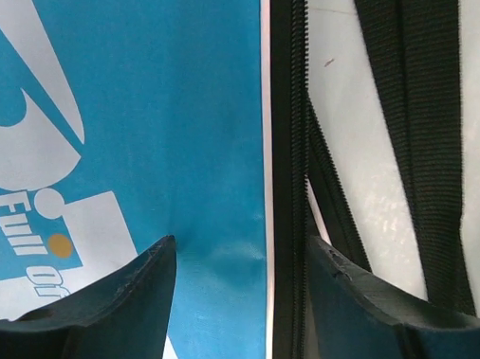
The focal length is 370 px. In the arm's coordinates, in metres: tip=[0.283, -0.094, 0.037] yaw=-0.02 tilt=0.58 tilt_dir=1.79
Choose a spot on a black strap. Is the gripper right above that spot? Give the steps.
Black strap: at (407, 10)
Where the gripper would land: (240, 246)
Offset right in the picture ≈ 0.060 m
Offset up in the picture ≈ 0.088 m
Picture right, in the arm's axes = (cos(yaw), sin(yaw)) = (cos(-0.02), sin(-0.02)) = (1.000, -0.020)
Picture up, in the arm's axes = (-sin(yaw), cos(yaw)) = (0.020, 1.000)
Move = offset right × picture right + offset up × picture up = 0.060 × (1.000, -0.020) + 0.088 × (0.020, 1.000) = (0.062, 0.087) m
New position = tip + move = (0.283, -0.094) + (0.062, 0.087) = (0.345, -0.007) m
Length of the move = √(0.062² + 0.087²) = 0.107 m
Lined up (within 0.02 m)? 0.107 ≥ 0.02, so no
